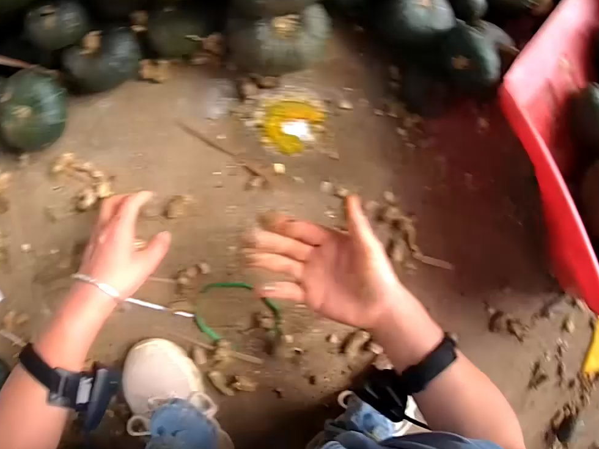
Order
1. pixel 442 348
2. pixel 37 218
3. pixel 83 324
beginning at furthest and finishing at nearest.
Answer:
pixel 37 218 > pixel 442 348 > pixel 83 324

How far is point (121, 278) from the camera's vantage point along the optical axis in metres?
0.326

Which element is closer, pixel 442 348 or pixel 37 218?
pixel 442 348

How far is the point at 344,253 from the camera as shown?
350 mm

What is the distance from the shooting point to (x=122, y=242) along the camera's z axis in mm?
337

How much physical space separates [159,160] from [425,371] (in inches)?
15.22

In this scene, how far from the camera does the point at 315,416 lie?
52.4 cm

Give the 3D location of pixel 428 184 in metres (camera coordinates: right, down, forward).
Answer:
(0.177, -0.054, 0.486)

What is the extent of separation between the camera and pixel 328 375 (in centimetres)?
51.0

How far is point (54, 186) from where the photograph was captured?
42.0 cm

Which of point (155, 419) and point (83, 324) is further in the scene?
point (155, 419)

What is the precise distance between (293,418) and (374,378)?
0.734ft

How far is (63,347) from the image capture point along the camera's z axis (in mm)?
271

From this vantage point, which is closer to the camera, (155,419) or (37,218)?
(155,419)

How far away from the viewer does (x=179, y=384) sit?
44.2cm

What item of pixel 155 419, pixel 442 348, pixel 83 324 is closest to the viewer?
pixel 83 324

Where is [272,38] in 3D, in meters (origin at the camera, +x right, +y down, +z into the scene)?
(-0.020, -0.201, 0.373)

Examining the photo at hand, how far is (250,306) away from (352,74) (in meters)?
0.329

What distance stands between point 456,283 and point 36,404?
539mm

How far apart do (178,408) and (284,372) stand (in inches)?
6.29

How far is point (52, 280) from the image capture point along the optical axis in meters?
0.431

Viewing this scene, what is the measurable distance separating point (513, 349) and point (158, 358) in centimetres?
58.7

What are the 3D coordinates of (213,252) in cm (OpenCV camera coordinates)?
(-10.8, 3.6, 46.2)
